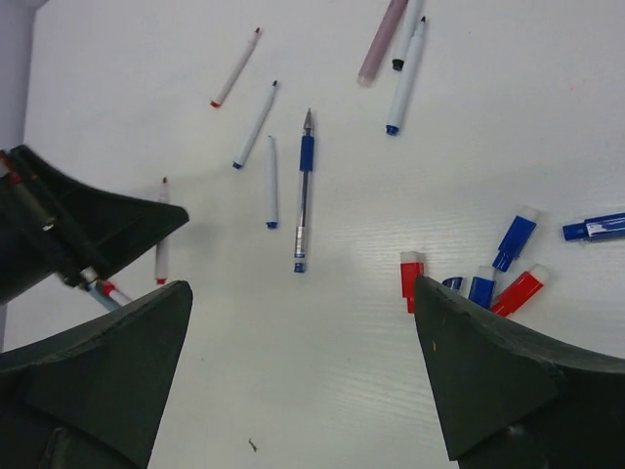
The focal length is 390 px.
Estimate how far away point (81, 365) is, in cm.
8.0
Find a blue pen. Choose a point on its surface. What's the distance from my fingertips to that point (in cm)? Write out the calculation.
Where the fingertips would meet: pixel (300, 287), depth ≈ 14.9 cm
Blue pen: pixel (307, 155), depth ≈ 31.8 cm
Ahead = object depth − fingertip depth = 31.8 − 14.9 = 16.9 cm
Right of the fingertips ≈ -0.1 cm
Down from the fingertips ≈ -8.6 cm
Total distance = √(ahead² + right² + down²) = √(16.9² + (-0.1)² + (-8.6)²) = 19.0 cm
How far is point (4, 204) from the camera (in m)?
0.225
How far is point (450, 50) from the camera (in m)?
0.266
